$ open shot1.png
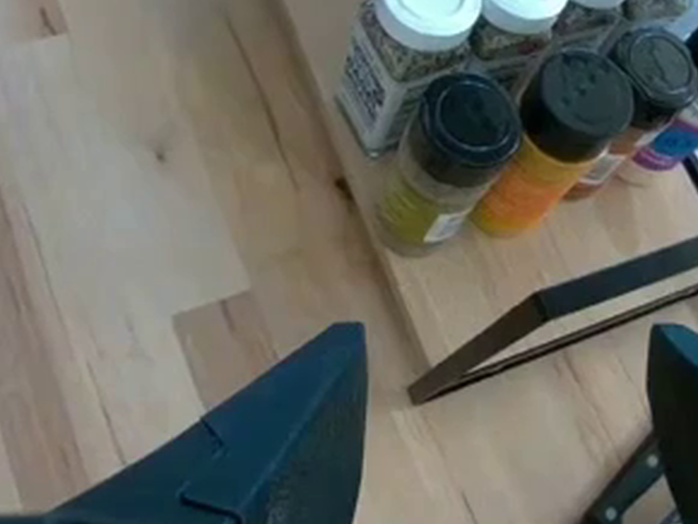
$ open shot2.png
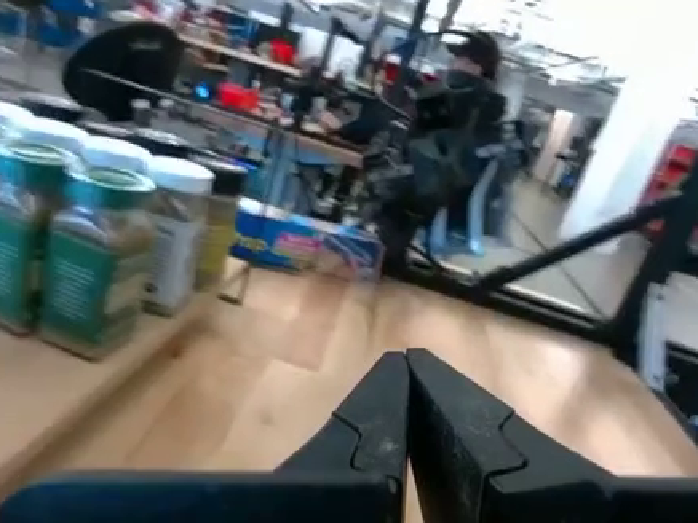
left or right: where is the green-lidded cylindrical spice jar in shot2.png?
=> Left
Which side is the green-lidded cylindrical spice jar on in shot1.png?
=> Right
